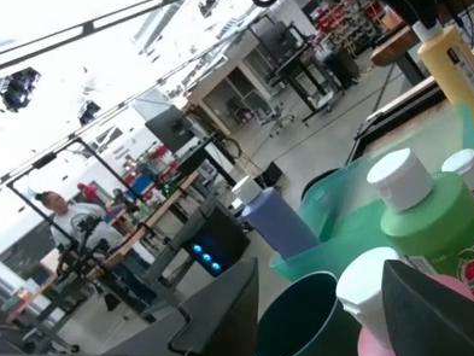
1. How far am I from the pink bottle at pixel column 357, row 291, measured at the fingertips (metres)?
About 0.024 metres
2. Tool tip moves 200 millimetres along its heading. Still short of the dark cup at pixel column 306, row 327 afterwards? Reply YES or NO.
NO
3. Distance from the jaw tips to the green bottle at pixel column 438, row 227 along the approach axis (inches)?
About 3.0 inches
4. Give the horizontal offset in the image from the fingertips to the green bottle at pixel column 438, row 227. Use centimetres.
5.9 centimetres to the right
